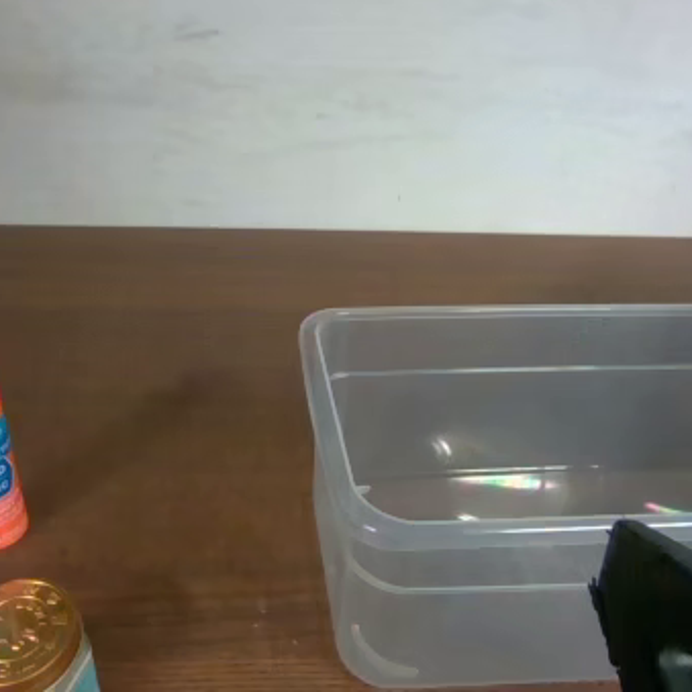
Could you estimate how far the container at (x=525, y=423) is from the camera, in cm? Tell me briefly.
34.1 cm or so.
Along the approach axis only, how far from the fingertips to the gold-capped jar, in cm? Tell me briefly.
Around 7.1 cm to go.
Up or down from the gripper's aim in the wrist cam: how far to the gold-capped jar, in cm? Tell me briefly.
That's 10.9 cm down, gripper frame.
Does the container at (x=525, y=423) lie left or right of the jaws? Tell me briefly.
Right, no doubt.
You're trying to reach the gold-capped jar. Move left or right? Tell me briefly.
I'd say left.
